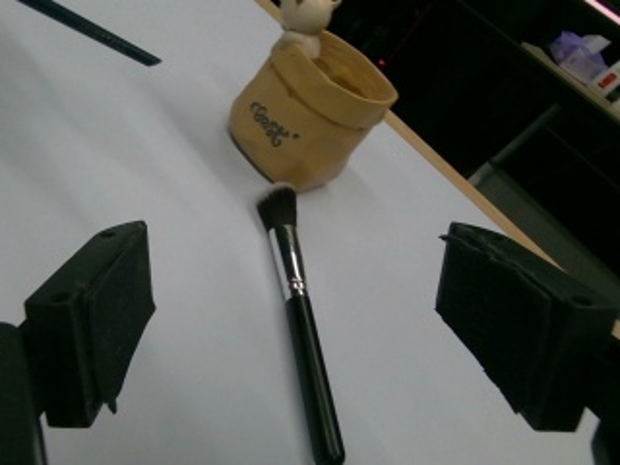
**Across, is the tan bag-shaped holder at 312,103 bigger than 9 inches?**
No.

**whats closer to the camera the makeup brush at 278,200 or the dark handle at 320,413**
dark handle

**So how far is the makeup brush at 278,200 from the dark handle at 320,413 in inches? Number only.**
4.5

